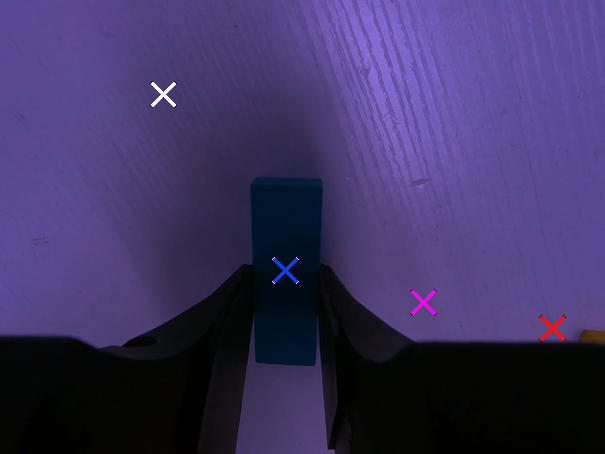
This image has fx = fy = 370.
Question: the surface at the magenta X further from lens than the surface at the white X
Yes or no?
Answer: Yes.

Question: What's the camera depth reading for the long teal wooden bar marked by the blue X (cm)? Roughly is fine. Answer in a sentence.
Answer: The long teal wooden bar marked by the blue X sits about 14 centimeters away.

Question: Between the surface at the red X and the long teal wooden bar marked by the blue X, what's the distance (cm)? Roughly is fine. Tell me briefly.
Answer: Best guess: 12 centimeters.

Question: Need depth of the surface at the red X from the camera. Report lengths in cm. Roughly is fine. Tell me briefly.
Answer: 16 centimeters or so.

